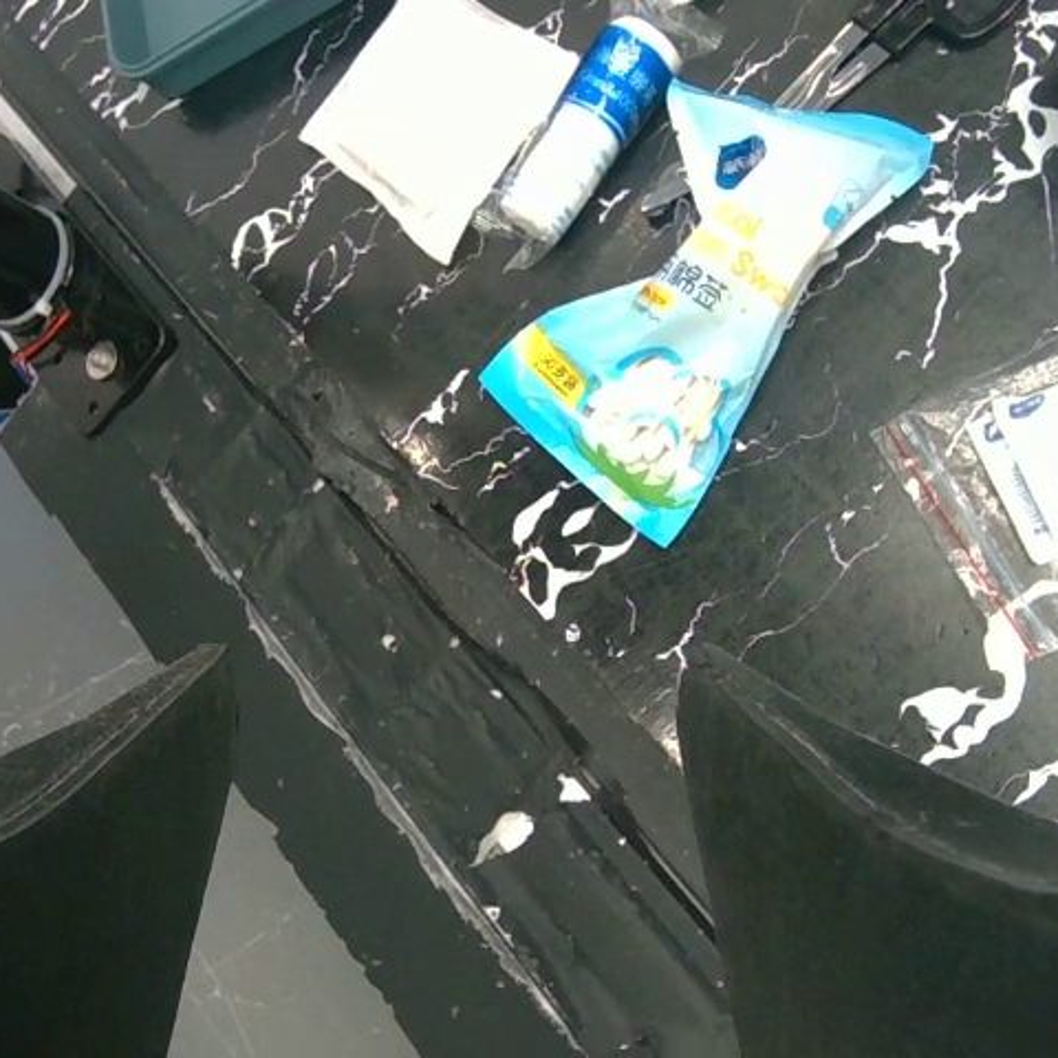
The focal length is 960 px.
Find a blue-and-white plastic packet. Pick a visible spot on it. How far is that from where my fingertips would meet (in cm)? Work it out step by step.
Where the fingertips would meet: at (454, 661), depth ~ 14.9 cm
Blue-and-white plastic packet: at (624, 380), depth ~ 33.6 cm
Forward = object depth - fingertip depth = 33.6 - 14.9 = 18.7 cm
Right of the fingertips ~ 5.7 cm
Down from the fingertips ~ -7.5 cm
Distance = sqrt(forward**2 + right**2 + down**2) = sqrt(18.7**2 + 5.7**2 + (-7.5)**2) = 20.9 cm
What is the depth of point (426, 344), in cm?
40.5
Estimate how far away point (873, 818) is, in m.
0.08
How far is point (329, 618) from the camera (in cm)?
41.0
